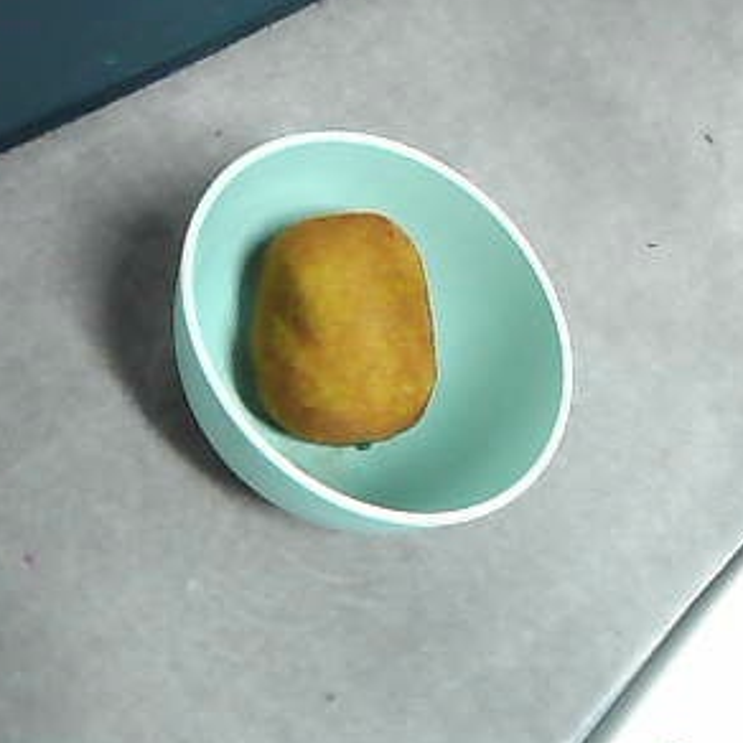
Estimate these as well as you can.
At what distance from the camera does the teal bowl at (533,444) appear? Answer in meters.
0.338 m
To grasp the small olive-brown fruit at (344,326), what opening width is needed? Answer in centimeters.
5.4 cm
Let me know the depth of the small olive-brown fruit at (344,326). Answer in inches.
12.8 in
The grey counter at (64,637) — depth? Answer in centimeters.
30.7 cm
